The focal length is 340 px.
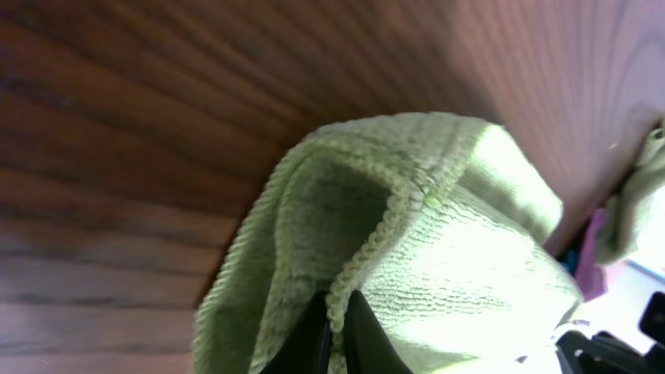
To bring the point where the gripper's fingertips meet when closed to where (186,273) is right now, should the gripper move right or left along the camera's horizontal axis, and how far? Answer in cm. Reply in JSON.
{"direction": "left", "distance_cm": 4.0}

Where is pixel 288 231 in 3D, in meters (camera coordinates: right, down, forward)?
(-0.013, 0.012, 0.093)

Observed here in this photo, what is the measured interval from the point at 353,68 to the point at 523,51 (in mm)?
90

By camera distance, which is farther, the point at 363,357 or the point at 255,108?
the point at 255,108

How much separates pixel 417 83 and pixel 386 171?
0.041 m

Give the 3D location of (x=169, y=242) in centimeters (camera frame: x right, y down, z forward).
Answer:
(-4.1, 1.4, 8.4)

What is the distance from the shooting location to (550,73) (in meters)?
0.164

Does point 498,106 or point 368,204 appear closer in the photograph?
point 368,204

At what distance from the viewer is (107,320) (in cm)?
8.4

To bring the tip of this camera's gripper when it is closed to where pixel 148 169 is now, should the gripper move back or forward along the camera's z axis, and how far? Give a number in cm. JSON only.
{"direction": "back", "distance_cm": 2.4}

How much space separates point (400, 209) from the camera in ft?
0.279

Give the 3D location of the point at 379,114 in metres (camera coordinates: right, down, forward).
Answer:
(0.014, -0.023, 0.106)

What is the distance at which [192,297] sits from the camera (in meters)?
0.097

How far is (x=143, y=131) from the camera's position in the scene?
0.067m

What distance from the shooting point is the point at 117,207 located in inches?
2.82

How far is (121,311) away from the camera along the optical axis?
8.5 cm

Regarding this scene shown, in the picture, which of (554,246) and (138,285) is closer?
(138,285)

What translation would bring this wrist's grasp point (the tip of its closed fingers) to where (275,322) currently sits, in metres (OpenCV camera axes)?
(-0.015, 0.002, -0.006)

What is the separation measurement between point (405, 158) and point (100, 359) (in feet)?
0.318

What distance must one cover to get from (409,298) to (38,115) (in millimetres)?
136

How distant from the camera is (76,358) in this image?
84 mm

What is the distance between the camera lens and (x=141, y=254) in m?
0.081

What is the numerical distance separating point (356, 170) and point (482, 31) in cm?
7.3

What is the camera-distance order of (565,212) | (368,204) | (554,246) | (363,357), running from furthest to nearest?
(554,246), (565,212), (368,204), (363,357)

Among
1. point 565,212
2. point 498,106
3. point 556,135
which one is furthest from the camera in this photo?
point 565,212

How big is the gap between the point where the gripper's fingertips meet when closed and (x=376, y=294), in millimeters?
42
